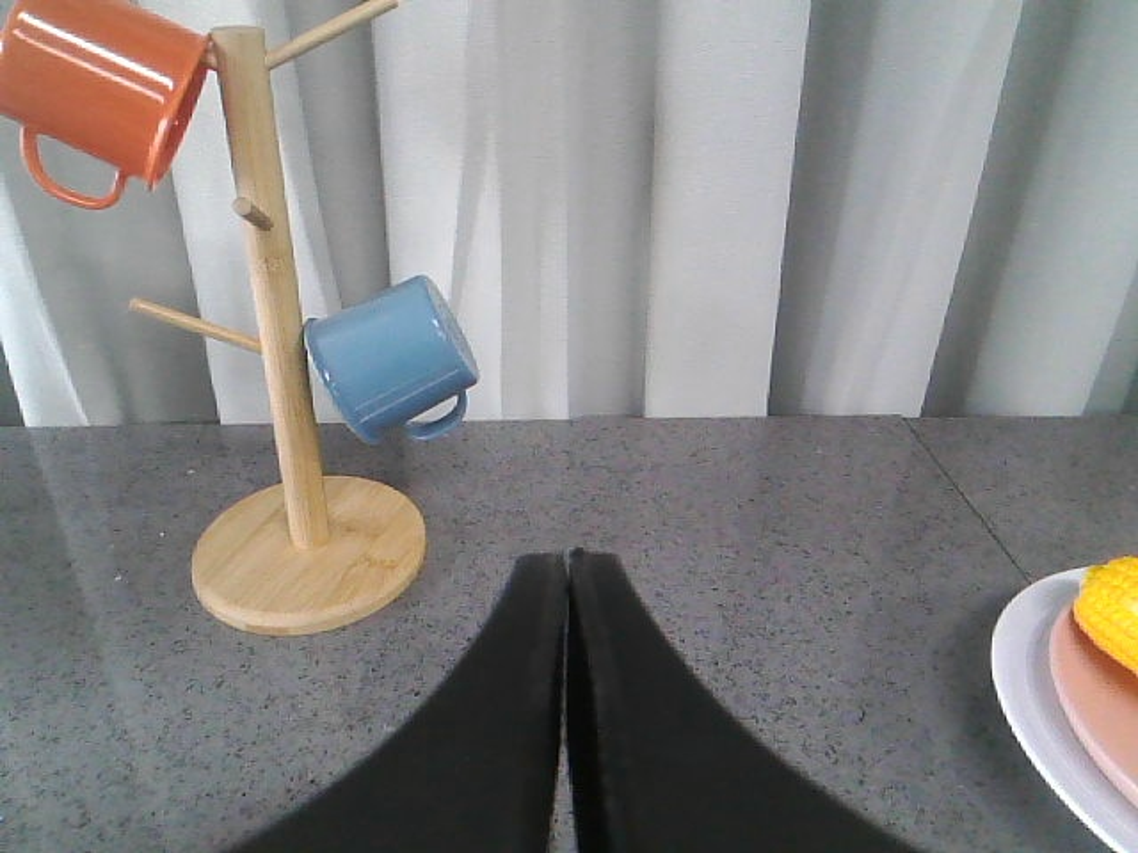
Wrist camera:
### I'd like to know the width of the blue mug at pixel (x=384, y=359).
0.073 m.

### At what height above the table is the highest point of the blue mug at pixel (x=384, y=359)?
0.164 m.

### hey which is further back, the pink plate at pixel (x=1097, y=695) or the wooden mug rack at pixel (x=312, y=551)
The wooden mug rack.

